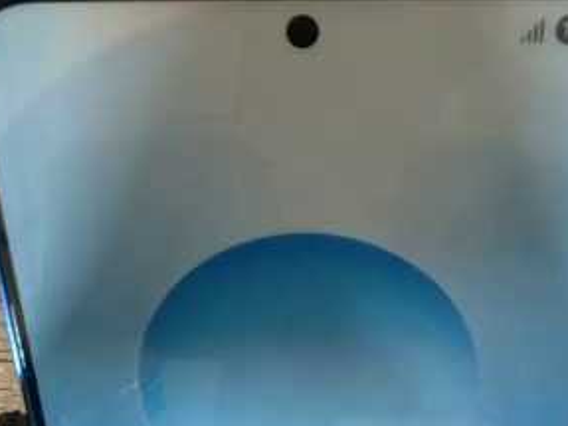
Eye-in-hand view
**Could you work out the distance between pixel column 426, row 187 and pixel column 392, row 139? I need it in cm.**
It comes to 0.6 cm.

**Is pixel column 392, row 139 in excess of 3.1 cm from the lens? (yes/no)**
Yes

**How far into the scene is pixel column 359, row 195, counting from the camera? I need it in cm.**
Around 7.0 cm.

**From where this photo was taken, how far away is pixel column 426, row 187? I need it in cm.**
6.9 cm or so.

